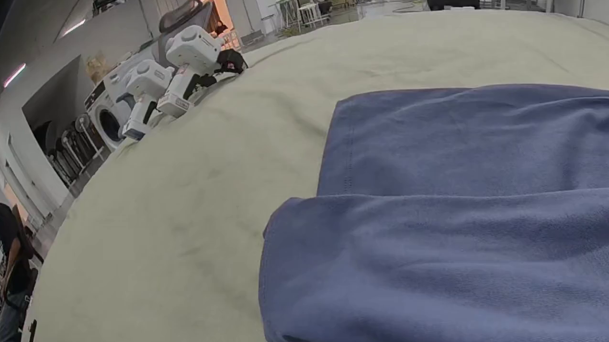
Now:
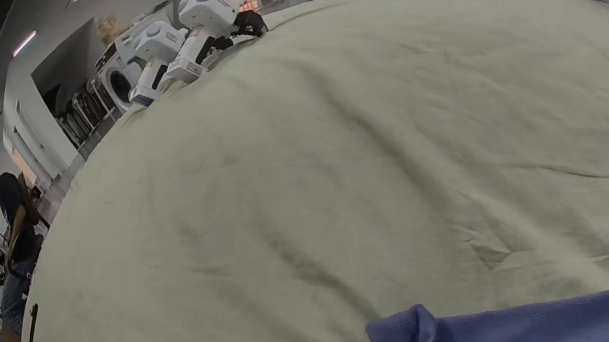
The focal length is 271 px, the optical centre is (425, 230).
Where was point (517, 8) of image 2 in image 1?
[471, 28]
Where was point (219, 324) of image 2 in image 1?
[198, 292]
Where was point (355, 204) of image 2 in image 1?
[310, 191]
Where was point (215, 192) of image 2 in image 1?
[202, 197]
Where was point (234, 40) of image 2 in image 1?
[217, 78]
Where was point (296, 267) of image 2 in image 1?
[261, 241]
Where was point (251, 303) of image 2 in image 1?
[225, 272]
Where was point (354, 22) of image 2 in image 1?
[323, 55]
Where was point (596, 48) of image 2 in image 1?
[541, 53]
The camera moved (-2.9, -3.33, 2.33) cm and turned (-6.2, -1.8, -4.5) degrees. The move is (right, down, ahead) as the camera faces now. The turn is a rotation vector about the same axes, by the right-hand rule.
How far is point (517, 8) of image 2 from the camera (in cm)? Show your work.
Match in image 1: (471, 28)
Lens distortion: too large to triangulate
Depth ≈ 36.0 cm
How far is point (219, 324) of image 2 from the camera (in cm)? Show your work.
Match in image 1: (198, 292)
Lens distortion: too large to triangulate
Depth ≈ 10.3 cm
